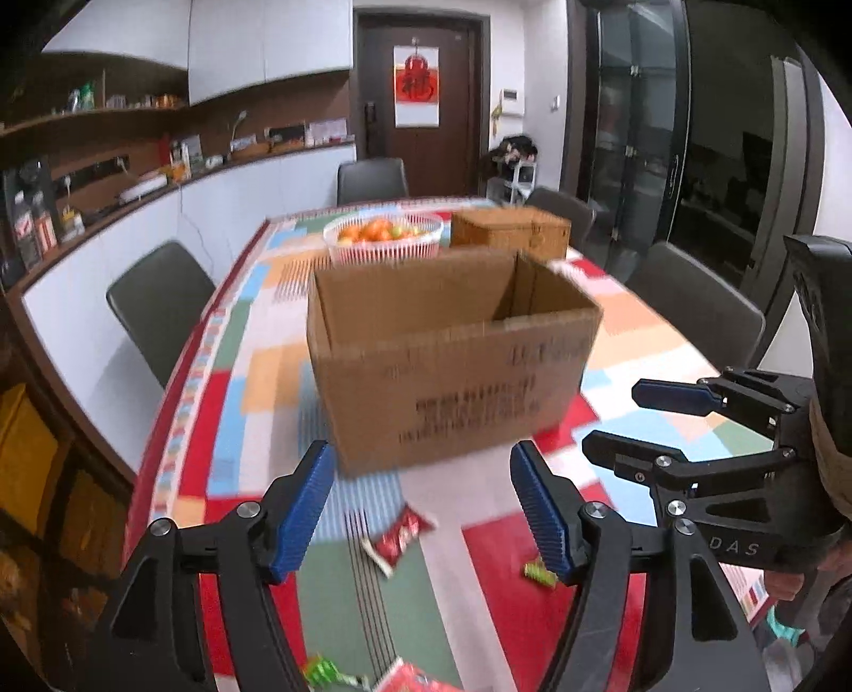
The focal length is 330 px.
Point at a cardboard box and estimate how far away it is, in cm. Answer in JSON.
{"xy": [459, 352], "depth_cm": 21.8}
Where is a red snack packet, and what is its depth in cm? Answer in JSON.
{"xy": [409, 525], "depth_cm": 24.2}
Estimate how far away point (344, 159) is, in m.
1.637
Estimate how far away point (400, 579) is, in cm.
22.0
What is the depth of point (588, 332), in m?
0.242
